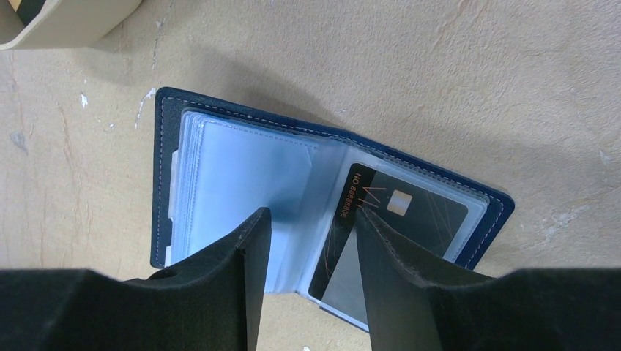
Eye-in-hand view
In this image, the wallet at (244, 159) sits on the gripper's left.
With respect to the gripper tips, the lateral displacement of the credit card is 4.9 cm to the right.
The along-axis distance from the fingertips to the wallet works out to 1.4 cm.
